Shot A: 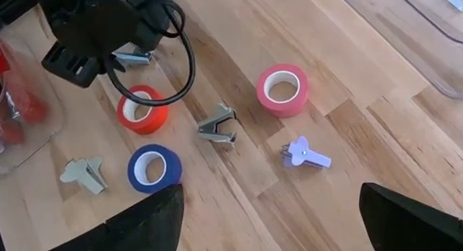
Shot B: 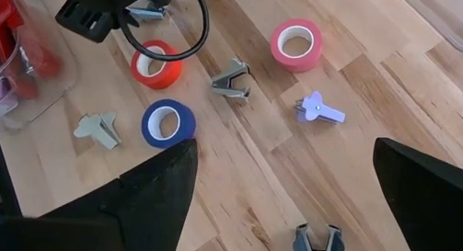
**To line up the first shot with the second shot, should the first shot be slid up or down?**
up

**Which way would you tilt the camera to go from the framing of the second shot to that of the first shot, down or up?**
up

